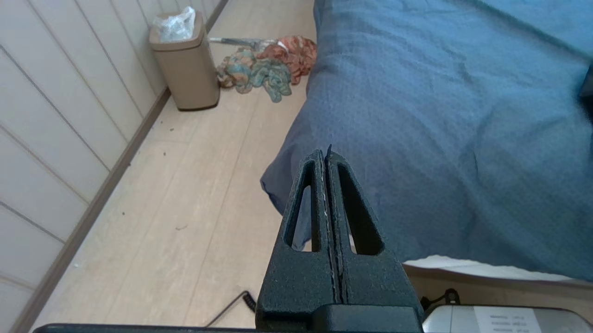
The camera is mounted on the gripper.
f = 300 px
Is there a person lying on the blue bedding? No, nobody can be seen lying on the blue bedding.
Nearer to camera: the spot at <192, 177>, or the spot at <34, 213>? The spot at <34, 213>
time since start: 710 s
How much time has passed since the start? 710 s
Which of the spot at <64, 270> and the spot at <468, 29> is at the front, depth-wise? The spot at <468, 29>
Depth check: which is nearer the camera, the spot at <235, 310> or the spot at <169, 138>? The spot at <235, 310>
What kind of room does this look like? It looks like a bedroom with a bed beside a narrow strip of floor.
If you measured from the camera, would the spot at <530, 120> or the crumpled colourful cloth at <268, 66> be closer? The spot at <530, 120>
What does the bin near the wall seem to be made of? The bin seems to be made of plastic.
